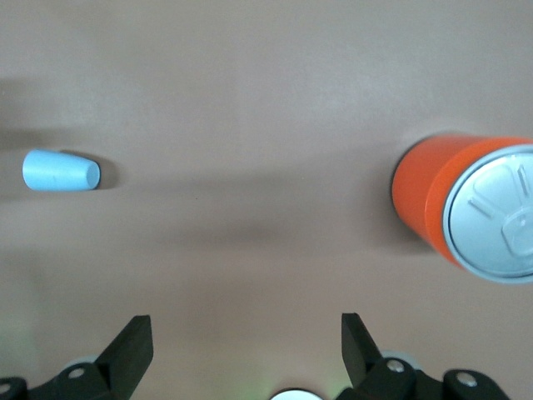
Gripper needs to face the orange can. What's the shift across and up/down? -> 25 centimeters to the right, 2 centimeters up
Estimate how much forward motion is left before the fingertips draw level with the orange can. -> approximately 22 centimeters
